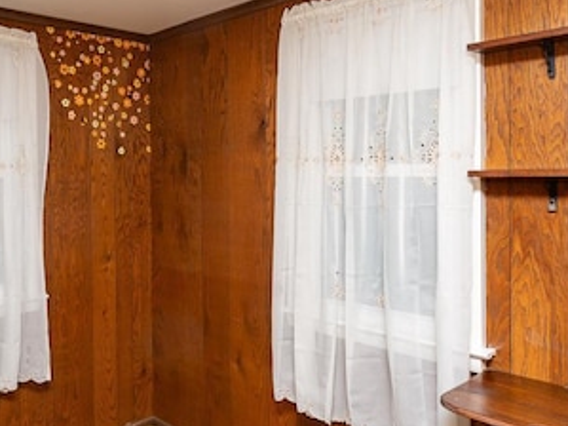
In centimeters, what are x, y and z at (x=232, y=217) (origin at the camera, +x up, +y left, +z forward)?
(-3, 27, 303)

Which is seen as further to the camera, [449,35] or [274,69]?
[274,69]

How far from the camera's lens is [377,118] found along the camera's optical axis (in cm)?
243

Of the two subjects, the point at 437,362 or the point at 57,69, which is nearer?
the point at 437,362

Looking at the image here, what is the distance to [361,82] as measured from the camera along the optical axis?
8.05ft

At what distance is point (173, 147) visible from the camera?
3323 millimetres

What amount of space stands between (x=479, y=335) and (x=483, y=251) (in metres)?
0.29

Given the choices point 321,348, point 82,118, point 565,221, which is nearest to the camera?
point 565,221

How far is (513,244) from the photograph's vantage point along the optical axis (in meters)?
2.22

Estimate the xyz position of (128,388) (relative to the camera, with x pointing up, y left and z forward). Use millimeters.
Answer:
(-1037, 918, 3388)

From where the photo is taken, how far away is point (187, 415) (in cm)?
332

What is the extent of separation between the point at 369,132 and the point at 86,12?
155 cm

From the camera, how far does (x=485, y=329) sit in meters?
2.25

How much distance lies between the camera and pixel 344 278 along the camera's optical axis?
8.26 feet

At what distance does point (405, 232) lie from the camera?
2.35m

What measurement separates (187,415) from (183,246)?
3.15 feet

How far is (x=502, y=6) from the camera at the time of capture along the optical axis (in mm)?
2214

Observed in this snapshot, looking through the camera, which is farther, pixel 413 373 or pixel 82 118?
pixel 82 118

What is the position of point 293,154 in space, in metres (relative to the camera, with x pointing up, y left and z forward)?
(0.25, -0.03, 2.67)

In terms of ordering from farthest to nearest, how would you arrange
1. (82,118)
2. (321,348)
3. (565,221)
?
(82,118) > (321,348) > (565,221)

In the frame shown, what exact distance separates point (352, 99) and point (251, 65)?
2.21 feet

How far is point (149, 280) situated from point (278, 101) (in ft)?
4.56

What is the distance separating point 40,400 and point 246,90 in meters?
1.91
